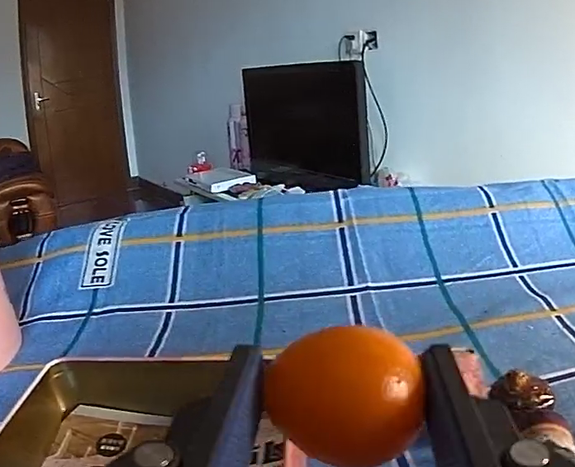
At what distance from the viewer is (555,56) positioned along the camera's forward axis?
119.3cm

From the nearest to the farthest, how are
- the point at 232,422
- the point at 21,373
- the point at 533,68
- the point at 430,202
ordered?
the point at 232,422, the point at 21,373, the point at 430,202, the point at 533,68

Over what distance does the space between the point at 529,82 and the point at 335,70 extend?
2.241ft

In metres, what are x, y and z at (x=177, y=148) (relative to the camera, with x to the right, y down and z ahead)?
(-0.804, -0.607, 3.566)

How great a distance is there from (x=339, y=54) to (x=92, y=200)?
300.0 cm

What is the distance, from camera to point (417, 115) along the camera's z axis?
167.8 cm

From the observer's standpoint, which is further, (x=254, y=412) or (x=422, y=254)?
(x=422, y=254)

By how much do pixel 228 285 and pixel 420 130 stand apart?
55.13 inches

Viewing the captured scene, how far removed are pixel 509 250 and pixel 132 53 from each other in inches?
164.46

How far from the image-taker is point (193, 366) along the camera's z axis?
27.0cm

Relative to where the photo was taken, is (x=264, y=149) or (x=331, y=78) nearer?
(x=331, y=78)

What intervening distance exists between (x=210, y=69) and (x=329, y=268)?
105.51 inches

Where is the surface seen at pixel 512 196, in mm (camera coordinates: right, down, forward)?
(235, -39, 491)

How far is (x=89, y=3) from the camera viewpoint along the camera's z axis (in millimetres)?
3870

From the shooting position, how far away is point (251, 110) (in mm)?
2226

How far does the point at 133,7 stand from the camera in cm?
380.7

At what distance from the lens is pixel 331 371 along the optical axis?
10.3 centimetres

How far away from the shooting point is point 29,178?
3.061 metres

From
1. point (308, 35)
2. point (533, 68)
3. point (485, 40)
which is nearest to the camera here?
point (533, 68)

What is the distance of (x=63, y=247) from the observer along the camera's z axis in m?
0.480

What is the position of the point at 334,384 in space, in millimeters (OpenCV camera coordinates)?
(9, 32, 102)

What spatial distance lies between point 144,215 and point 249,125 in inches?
72.35

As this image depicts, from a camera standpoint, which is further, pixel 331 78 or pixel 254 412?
pixel 331 78
